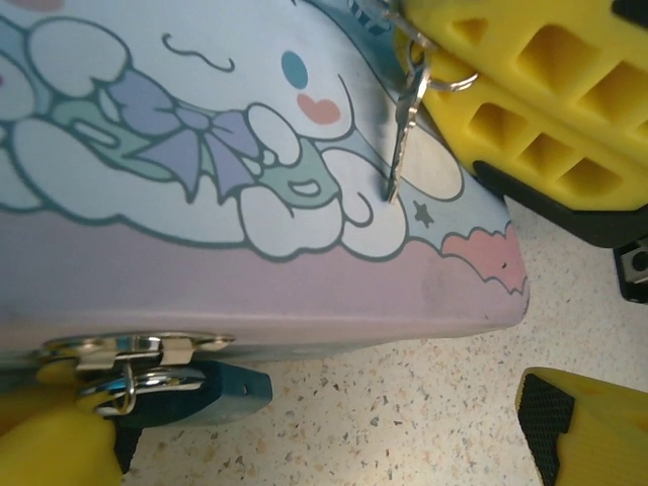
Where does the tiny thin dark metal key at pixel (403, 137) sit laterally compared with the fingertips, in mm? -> 14 mm to the right.
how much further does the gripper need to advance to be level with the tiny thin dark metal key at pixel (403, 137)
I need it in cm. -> Around 0.9 cm.
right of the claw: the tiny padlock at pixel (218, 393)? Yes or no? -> No.
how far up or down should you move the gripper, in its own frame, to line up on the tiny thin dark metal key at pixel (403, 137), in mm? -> 57 mm up.
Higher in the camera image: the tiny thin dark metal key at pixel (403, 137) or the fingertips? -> The tiny thin dark metal key at pixel (403, 137).
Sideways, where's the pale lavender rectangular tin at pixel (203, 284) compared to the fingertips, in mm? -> 15 mm to the left.
